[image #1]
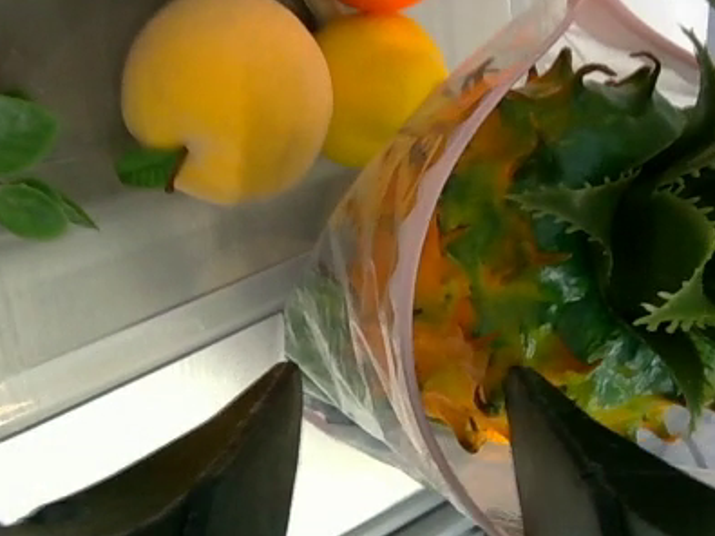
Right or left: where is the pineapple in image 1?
right
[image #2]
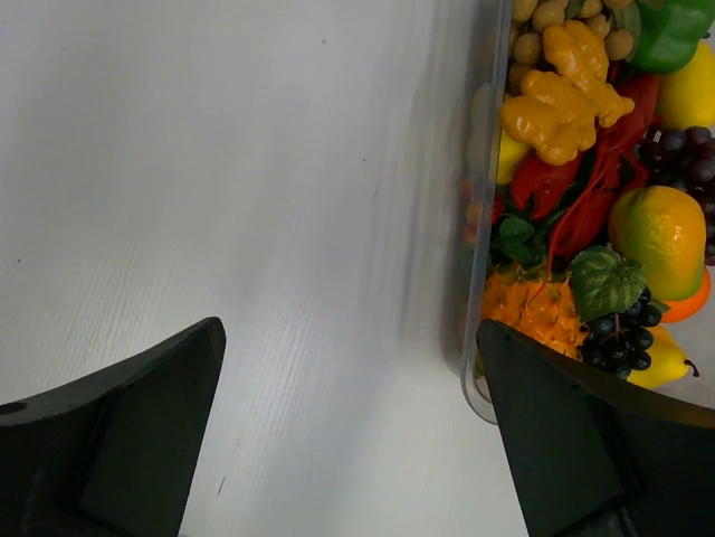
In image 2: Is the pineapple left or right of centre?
right
